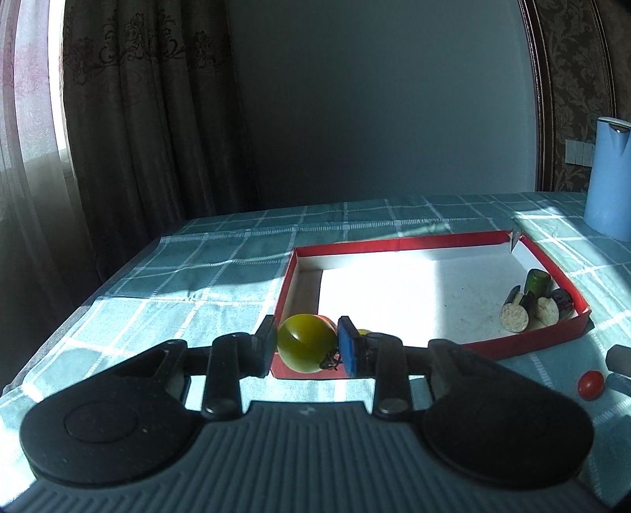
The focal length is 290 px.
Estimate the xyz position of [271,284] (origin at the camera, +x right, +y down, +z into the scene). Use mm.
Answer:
(-48, 43, 373)

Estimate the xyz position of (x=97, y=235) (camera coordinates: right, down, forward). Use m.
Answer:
(-0.591, -0.043, 0.669)

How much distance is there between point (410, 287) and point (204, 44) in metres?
1.21

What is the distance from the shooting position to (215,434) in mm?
50

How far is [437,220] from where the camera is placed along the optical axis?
1.592ft

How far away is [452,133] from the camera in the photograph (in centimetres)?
97.3

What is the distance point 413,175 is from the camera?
1.11 m

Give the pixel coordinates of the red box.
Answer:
(544, 339)

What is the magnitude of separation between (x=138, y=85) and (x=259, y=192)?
2.612ft

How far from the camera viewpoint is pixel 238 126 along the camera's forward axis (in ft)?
3.99

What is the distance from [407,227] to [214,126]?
0.94 m

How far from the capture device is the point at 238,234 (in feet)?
1.77

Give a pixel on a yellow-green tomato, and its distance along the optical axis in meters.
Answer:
[305, 347], 0.138 meters

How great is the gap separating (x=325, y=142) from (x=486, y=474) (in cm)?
124.7

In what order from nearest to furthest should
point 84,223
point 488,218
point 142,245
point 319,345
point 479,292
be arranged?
point 319,345 < point 479,292 < point 488,218 < point 84,223 < point 142,245

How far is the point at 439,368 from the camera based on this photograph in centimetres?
7.6

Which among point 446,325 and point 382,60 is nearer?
point 446,325

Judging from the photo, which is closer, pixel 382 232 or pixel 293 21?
pixel 382 232

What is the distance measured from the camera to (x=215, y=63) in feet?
3.43
